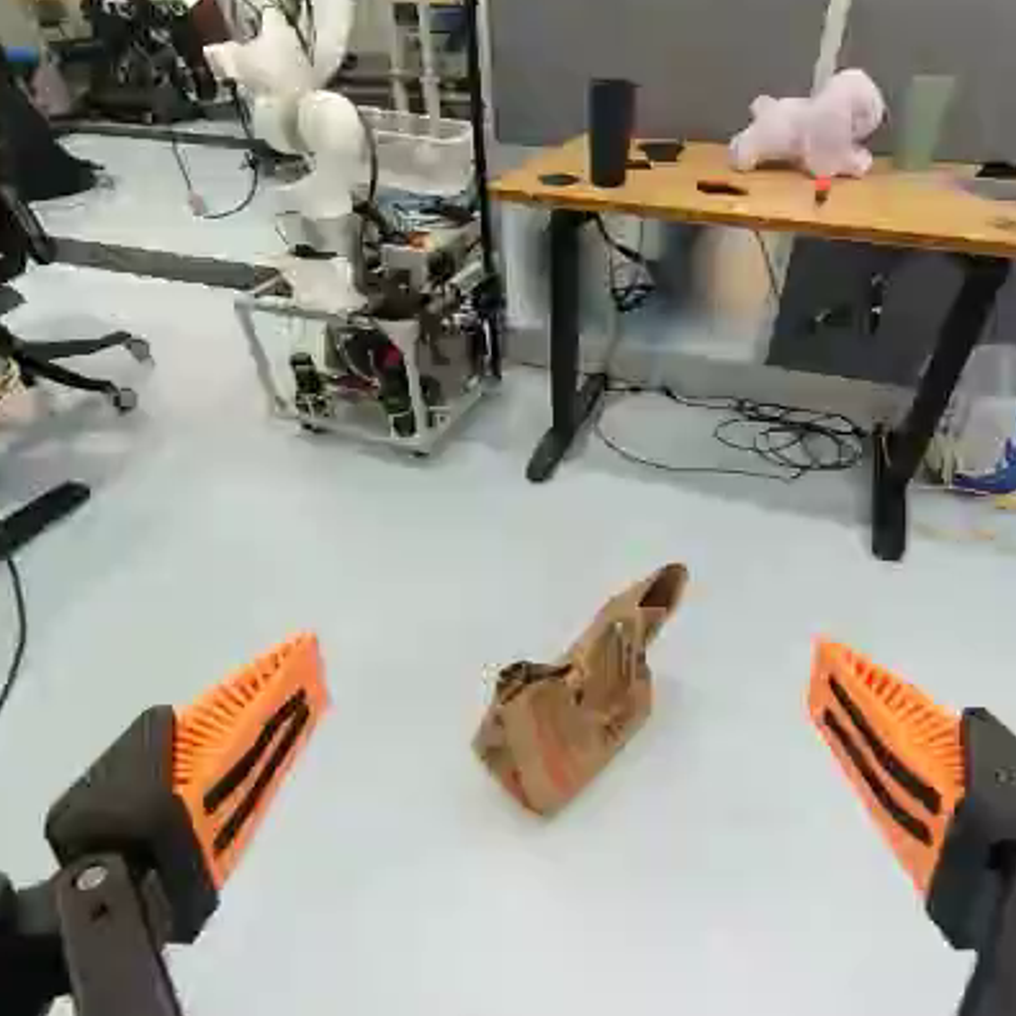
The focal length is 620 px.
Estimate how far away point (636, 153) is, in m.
1.349
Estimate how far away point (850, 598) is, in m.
1.298
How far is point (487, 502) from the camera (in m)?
1.546
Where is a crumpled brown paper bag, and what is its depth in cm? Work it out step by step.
Location: (580, 711)
Opposite edges: (495, 776), (686, 585)
Size in the image = √((686 - 495)² + (776 - 585)²) = 270 px
True size ≈ 42.1 cm
Depth = focal length · true size / size in the image = 620 · 42.1 / 270 = 96.7 cm
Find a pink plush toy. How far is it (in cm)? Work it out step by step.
Location: (811, 127)
Opposite edges: (732, 139), (884, 117)
Size in the image = √((884 - 732)² + (139 - 117)²) = 154 px
True size ≈ 29.5 cm
Depth = focal length · true size / size in the image = 620 · 29.5 / 154 = 118.8 cm
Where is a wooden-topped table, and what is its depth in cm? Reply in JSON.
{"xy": [749, 194], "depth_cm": 114.6}
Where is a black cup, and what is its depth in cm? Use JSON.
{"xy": [610, 132], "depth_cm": 106.6}
